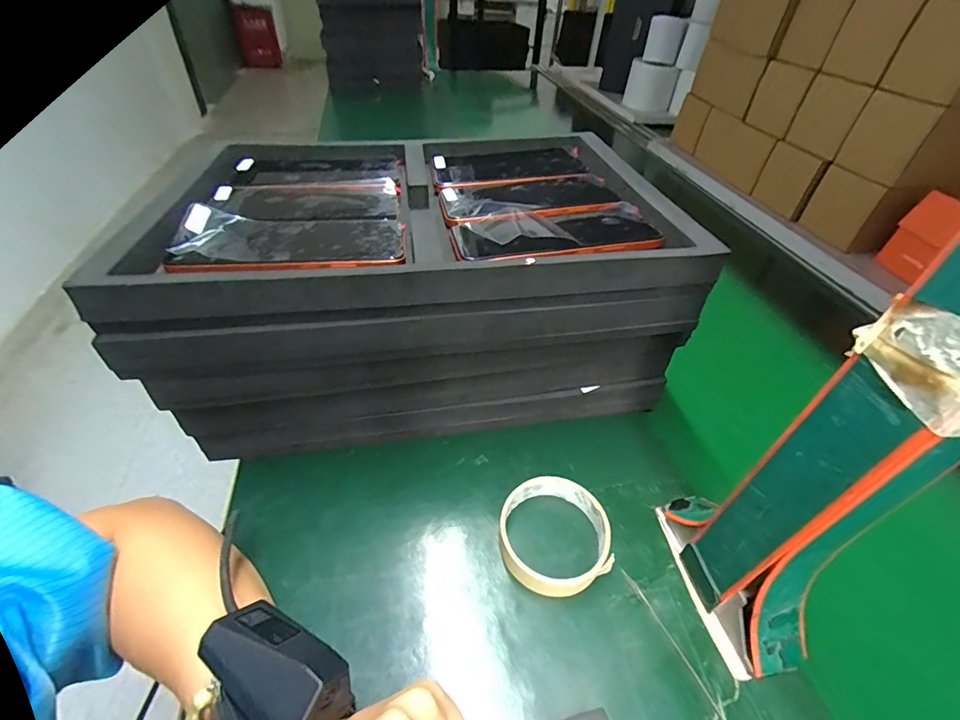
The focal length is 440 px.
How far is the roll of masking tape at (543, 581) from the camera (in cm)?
33.5
